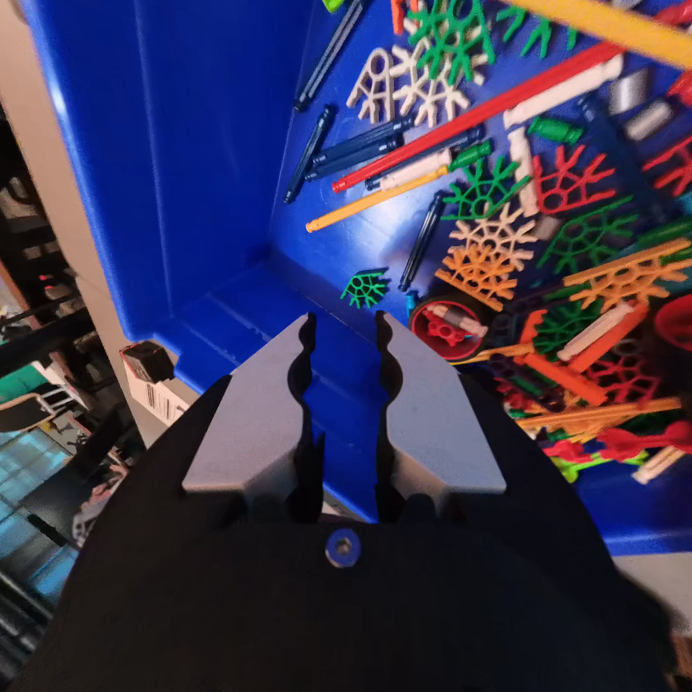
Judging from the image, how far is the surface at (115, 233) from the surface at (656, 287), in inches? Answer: 8.8
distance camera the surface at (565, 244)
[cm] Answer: 12.6
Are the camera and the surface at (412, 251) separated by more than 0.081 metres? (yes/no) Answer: yes
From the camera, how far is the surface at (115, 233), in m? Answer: 0.120
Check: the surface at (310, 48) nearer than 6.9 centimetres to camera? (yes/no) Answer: no
